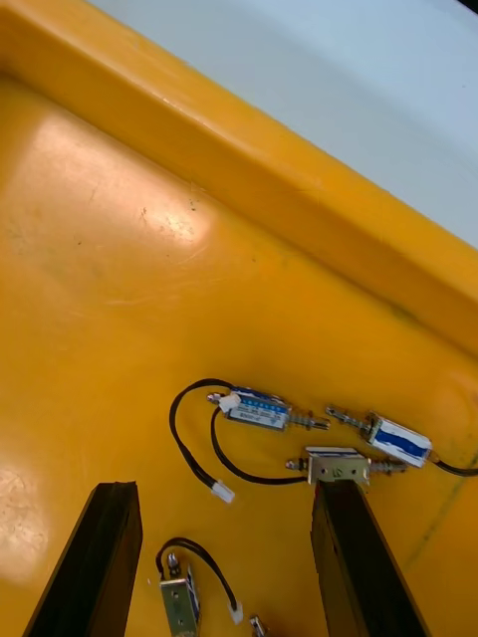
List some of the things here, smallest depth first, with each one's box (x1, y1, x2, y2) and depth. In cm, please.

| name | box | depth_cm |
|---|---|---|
| small metal solenoid | [207, 387, 330, 431] | 18.4 |
| small metal solenoid | [286, 447, 407, 485] | 18.6 |
| small metal solenoid | [159, 552, 200, 637] | 18.6 |
| small metal solenoid | [326, 405, 432, 468] | 18.9 |
| yellow plastic tray | [0, 0, 478, 637] | 19.0 |
| small metal solenoid | [249, 615, 272, 637] | 19.5 |

